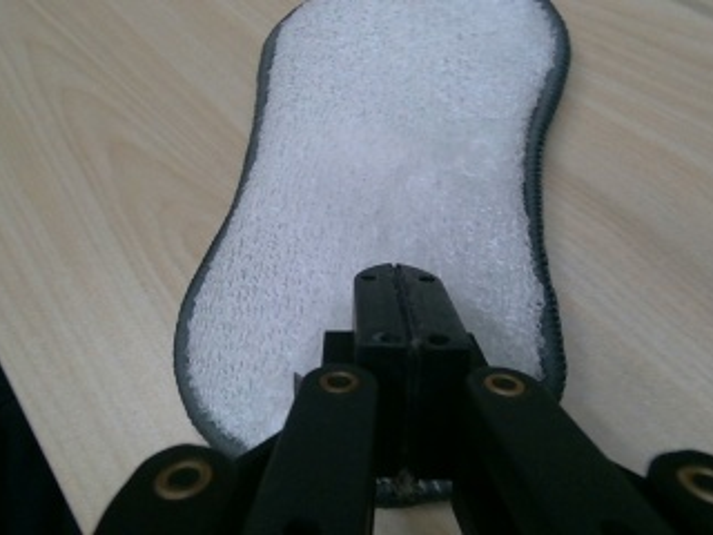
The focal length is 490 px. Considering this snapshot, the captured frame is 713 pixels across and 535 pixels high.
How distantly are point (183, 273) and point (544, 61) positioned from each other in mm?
132

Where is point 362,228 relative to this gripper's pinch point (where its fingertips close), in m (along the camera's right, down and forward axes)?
(-0.004, -0.018, 0.031)

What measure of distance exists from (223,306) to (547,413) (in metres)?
0.097

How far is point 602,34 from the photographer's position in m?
0.160

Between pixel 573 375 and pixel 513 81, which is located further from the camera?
pixel 513 81

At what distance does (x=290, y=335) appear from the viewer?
0.407 feet

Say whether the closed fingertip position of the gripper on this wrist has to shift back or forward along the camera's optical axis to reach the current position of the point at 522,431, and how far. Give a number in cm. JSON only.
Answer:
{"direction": "back", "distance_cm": 5.3}

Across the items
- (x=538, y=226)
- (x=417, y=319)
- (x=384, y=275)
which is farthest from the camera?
(x=538, y=226)

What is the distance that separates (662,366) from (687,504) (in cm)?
7.9

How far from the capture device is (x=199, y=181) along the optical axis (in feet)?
0.536

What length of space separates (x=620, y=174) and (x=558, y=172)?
0.055ft

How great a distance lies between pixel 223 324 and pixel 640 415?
0.108 meters

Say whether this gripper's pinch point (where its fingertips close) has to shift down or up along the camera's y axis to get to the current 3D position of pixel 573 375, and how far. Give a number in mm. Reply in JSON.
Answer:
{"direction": "down", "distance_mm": 20}

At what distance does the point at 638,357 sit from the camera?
121mm

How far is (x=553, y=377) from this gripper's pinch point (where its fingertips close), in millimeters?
46

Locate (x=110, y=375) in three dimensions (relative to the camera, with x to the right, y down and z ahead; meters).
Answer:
(-0.072, 0.032, 0.140)

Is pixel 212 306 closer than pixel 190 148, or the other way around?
pixel 212 306

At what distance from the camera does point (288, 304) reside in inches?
5.35

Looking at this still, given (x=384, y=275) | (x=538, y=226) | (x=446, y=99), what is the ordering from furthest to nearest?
(x=446, y=99)
(x=538, y=226)
(x=384, y=275)

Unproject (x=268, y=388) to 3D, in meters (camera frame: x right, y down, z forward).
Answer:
(-0.020, 0.028, 0.112)

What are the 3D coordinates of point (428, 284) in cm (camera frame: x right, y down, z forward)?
(1.4, 0.3, 9.5)

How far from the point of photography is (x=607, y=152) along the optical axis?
14.3 centimetres

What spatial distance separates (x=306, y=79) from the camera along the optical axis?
0.166m

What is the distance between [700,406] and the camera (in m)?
0.115

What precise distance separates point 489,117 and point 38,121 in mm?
172

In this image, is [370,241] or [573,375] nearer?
[573,375]

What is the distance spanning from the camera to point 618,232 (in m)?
0.134
